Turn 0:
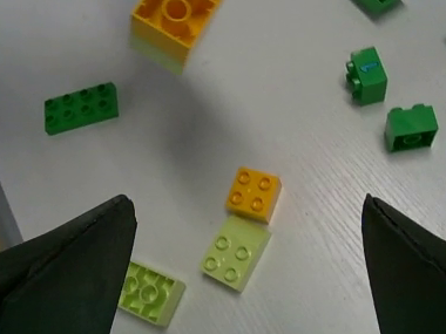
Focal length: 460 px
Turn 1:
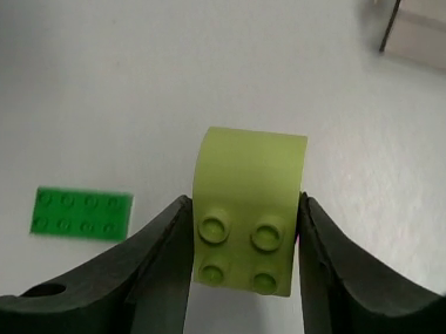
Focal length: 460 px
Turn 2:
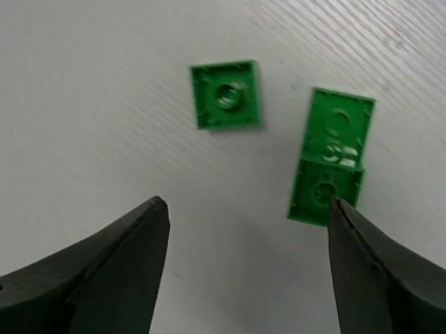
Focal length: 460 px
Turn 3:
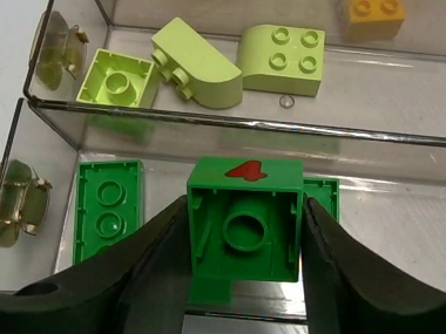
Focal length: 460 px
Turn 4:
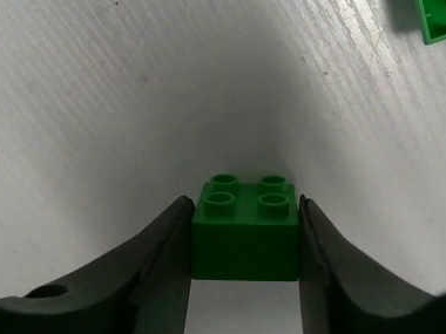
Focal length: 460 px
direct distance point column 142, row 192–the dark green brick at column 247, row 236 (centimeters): 5.1
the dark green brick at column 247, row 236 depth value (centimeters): 13.0
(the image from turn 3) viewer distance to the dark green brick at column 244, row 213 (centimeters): 13.7
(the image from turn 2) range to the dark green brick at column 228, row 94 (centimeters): 23.0
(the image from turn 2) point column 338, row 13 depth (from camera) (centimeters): 22.7
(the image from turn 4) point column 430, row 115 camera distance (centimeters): 14.8
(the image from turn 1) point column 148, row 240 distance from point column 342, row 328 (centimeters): 5.6
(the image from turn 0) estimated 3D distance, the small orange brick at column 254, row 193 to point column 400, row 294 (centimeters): 22.9
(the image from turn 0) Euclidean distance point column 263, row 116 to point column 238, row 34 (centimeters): 8.8
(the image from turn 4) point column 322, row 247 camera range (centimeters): 10.0
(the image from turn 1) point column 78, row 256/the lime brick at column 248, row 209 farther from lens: point column 78, row 256
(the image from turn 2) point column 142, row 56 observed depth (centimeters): 25.2
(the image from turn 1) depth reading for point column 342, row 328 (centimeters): 6.3
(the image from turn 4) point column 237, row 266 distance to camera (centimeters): 13.3
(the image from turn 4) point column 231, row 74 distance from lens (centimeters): 14.9
